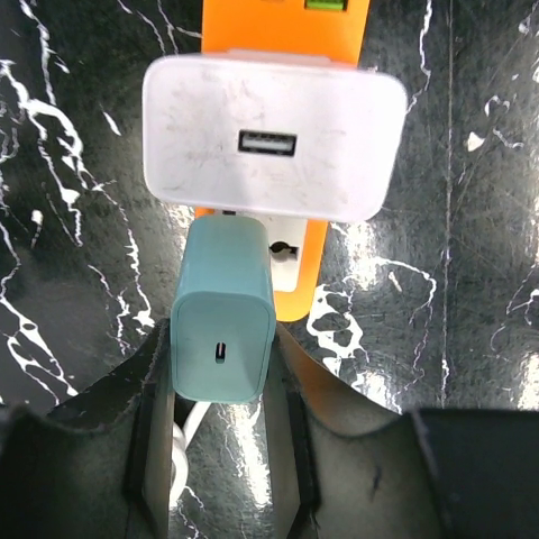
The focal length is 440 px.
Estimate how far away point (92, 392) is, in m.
0.087
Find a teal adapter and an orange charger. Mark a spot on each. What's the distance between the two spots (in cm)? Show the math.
Teal adapter: at (224, 319), depth ≈ 11.3 cm
Orange charger: at (293, 27), depth ≈ 12.0 cm
Gap across the image ≈ 8.2 cm
Depth gap = 12.0 - 11.3 = 0.7 cm
Distance = √(gap across the image² + depth gap²) = √(8.2² + 0.7²) = 8.2 cm
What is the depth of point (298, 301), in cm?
17.4
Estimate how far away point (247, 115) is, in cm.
9.0
